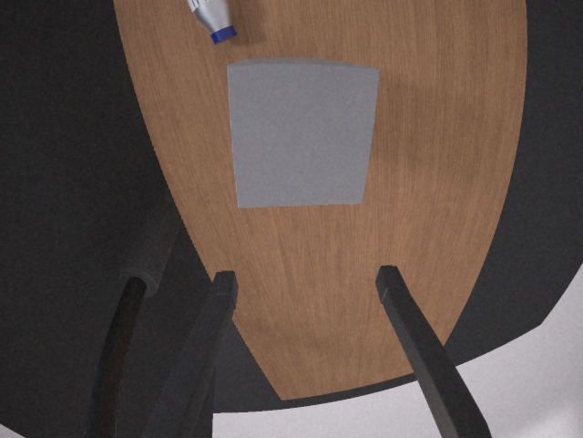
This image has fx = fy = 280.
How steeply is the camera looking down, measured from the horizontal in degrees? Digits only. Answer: 55
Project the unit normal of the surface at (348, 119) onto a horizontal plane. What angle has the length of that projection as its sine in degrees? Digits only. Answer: 0
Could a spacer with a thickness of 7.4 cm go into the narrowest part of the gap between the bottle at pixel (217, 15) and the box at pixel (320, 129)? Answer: Nope.
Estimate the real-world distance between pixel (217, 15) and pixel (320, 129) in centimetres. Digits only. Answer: 21.7
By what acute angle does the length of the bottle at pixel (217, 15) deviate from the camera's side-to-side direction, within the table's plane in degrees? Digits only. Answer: 70
